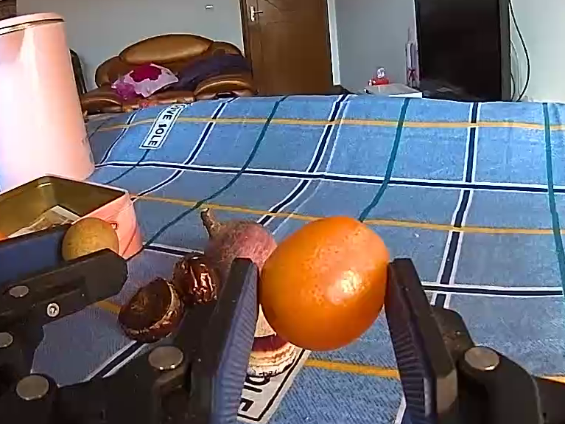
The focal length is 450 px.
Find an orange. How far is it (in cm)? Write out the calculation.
Position in the image: (323, 283)
Endpoints: (287, 339), (363, 225)
Span in the image = sqrt((363 - 287)^2 + (339 - 225)^2) = 137 px
Real span: about 3.7 cm
Depth = focal length * real span / span in the image = 450 * 3.7 / 137 = 12.2 cm
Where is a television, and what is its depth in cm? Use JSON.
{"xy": [462, 33], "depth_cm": 181.0}
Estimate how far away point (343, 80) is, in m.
4.615
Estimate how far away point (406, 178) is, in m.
0.429
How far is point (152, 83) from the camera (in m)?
3.464
